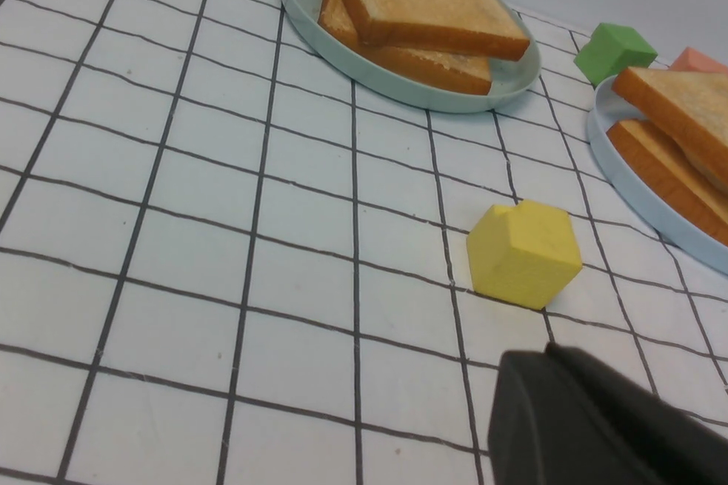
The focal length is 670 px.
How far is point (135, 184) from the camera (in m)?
0.287
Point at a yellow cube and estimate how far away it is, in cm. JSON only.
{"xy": [522, 253], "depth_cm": 28.7}
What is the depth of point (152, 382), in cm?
22.7
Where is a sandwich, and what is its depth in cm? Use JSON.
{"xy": [686, 127], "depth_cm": 40.6}
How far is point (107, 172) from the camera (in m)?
0.287
